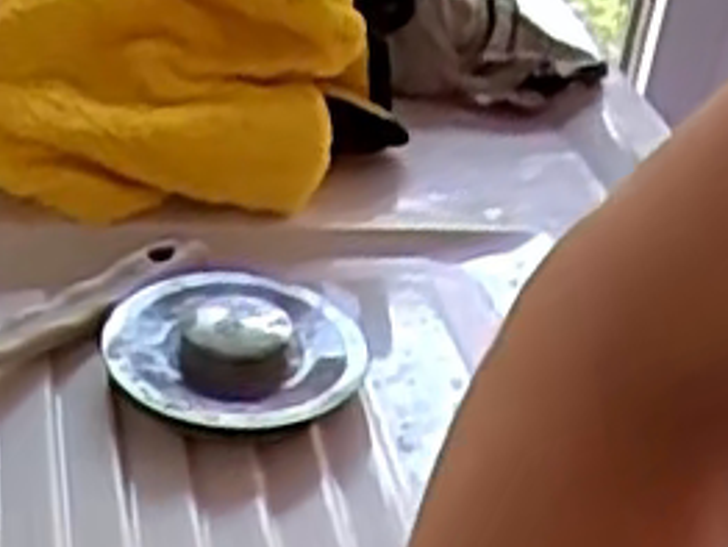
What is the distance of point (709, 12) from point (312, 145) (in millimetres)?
688

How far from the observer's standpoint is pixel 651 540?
13.83 inches

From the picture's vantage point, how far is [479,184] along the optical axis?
2.080ft

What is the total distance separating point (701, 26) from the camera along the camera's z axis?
121.5 centimetres

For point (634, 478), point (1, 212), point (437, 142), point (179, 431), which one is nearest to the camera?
point (634, 478)

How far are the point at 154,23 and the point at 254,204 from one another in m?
0.08

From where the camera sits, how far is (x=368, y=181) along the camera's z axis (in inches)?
24.24

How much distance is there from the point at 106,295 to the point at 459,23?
0.23 meters

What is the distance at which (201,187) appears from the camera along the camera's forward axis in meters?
0.58

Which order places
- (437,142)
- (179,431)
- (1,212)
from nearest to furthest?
(179,431), (1,212), (437,142)

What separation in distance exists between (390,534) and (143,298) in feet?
0.38

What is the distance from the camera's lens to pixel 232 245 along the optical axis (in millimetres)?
576

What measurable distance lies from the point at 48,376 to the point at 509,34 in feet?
0.90

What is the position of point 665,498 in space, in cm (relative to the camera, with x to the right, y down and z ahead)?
(6.4, 4.8, 35.1)

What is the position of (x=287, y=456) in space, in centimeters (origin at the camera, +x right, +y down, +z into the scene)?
(-2.3, 5.5, 48.2)

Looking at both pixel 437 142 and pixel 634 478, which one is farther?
pixel 437 142

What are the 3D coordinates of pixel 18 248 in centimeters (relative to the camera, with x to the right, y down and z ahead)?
(-12.7, -0.9, 58.1)

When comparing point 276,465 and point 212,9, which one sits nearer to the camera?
point 276,465

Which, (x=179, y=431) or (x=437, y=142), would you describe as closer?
(x=179, y=431)

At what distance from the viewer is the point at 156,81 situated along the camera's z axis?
576 mm

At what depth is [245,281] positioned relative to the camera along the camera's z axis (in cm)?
53.8

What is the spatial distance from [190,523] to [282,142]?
0.570 feet

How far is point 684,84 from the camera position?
4.074ft
